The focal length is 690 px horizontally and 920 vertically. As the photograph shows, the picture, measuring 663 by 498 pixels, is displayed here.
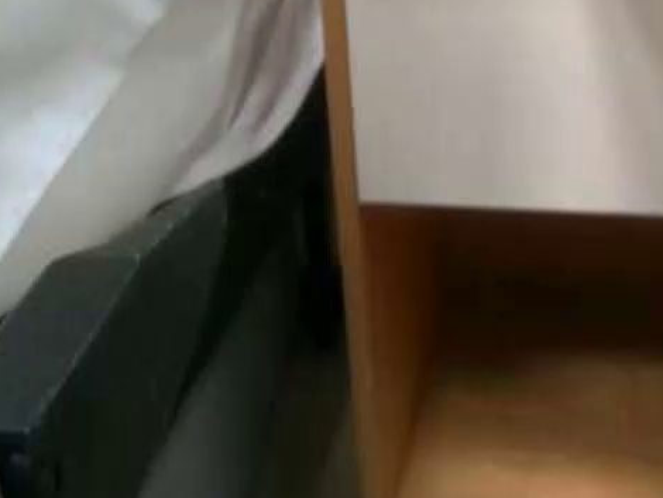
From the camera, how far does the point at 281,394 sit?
0.703 metres

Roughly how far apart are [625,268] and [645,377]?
0.121 metres

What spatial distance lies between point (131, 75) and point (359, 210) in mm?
143

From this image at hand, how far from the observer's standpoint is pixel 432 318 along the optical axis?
0.630 m

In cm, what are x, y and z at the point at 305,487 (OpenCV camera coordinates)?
(-2.0, 15.6, 62.8)

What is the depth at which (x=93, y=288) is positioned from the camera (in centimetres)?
9.9

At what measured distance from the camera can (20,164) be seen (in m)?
0.190

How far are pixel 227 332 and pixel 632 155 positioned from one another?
12.59 inches

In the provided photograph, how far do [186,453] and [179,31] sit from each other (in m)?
0.239

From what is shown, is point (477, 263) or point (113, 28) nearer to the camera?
point (113, 28)

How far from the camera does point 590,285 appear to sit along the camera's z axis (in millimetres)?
669

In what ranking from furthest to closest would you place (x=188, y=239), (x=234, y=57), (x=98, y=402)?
1. (x=234, y=57)
2. (x=188, y=239)
3. (x=98, y=402)

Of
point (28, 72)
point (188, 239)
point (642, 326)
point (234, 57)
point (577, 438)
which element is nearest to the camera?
point (188, 239)

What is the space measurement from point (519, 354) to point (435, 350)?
77 mm

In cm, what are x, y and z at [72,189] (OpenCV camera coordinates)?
(-8.6, -1.6, 25.2)

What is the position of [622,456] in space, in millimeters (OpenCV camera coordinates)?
(226, 122, 517)

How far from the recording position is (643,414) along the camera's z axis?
0.542m

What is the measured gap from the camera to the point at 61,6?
19.5 centimetres

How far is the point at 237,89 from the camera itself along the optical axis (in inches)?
15.65

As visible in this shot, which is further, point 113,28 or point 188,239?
point 113,28

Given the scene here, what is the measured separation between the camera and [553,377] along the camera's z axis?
0.588m

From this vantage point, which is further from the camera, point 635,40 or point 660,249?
point 660,249

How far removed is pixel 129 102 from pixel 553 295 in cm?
48.7
